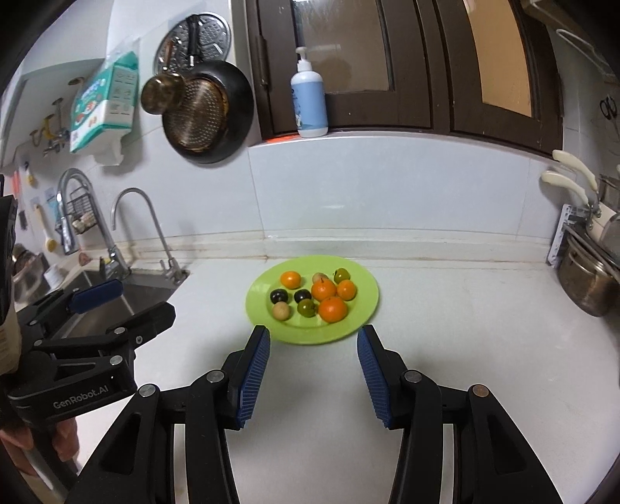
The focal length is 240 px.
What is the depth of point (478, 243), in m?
0.413
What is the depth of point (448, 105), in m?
0.340
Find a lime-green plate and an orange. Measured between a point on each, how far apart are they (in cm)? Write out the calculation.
Lime-green plate: pixel (300, 329), depth ≈ 33.1 cm
Orange: pixel (332, 310), depth ≈ 32.8 cm
Offset in the image plane ≈ 5.3 cm
Depth offset = 33.1 - 32.8 = 0.3 cm
Straight-line distance = √(offset in the image plane² + depth offset²) = √(5.3² + 0.3²) = 5.3 cm
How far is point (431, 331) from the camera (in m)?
0.309
